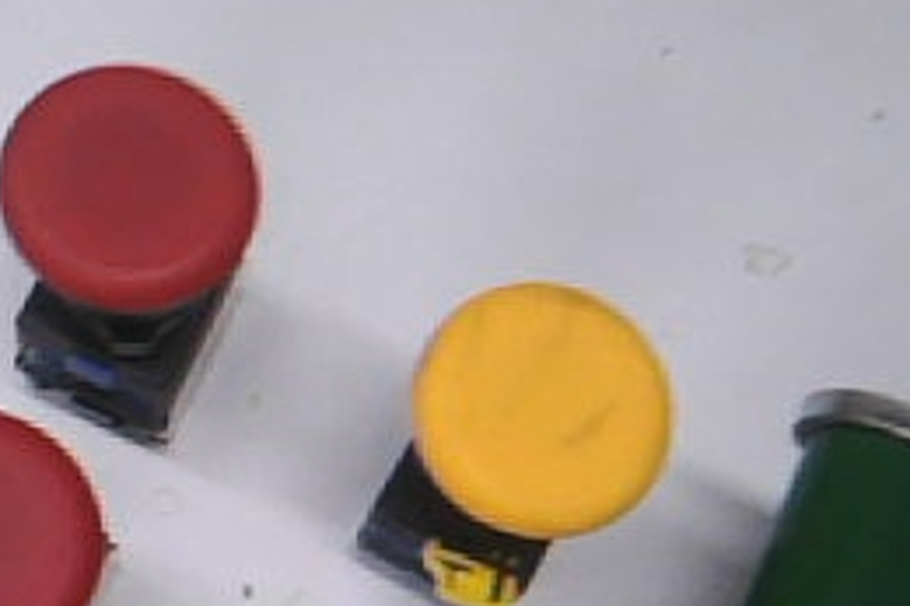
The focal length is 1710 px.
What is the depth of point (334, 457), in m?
0.319
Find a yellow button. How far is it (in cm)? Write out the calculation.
Position in the image: (537, 401)
Edge pixels: (414, 411), (673, 411)
Apparent size = 673 - 414 = 259 px
True size: about 3.8 cm
Depth = focal length * true size / apparent size = 1710 * 3.8 / 259 = 25.1 cm
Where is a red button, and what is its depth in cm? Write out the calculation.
Position in the image: (127, 173)
Edge pixels: (127, 68), (127, 313)
Apparent size = 313 - 68 = 245 px
True size: about 3.7 cm
Depth = focal length * true size / apparent size = 1710 * 3.7 / 245 = 25.8 cm
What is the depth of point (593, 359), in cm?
24.9
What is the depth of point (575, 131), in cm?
33.7
